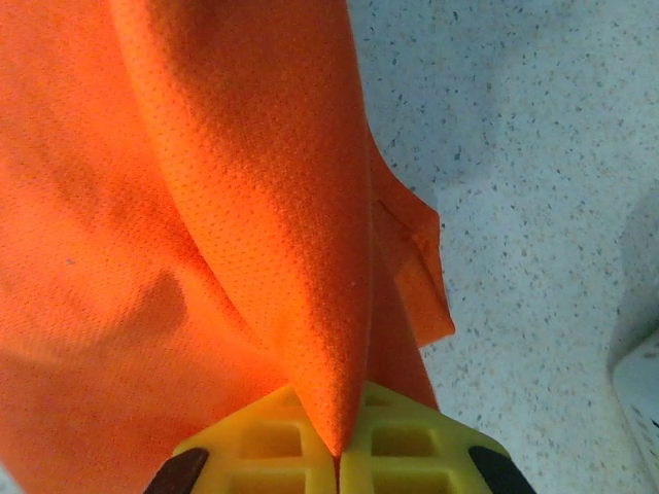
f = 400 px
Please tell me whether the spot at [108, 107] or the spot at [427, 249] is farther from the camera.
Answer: The spot at [427, 249]
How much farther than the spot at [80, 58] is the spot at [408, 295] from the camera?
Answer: 6 cm
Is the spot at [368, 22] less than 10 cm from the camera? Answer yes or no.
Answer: No
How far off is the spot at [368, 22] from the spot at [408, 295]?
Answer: 13 cm
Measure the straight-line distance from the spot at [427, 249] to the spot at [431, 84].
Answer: 8 cm
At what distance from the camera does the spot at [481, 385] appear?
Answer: 22 cm
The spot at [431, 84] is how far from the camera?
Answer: 20 cm
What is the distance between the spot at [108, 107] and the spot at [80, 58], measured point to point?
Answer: 2 cm
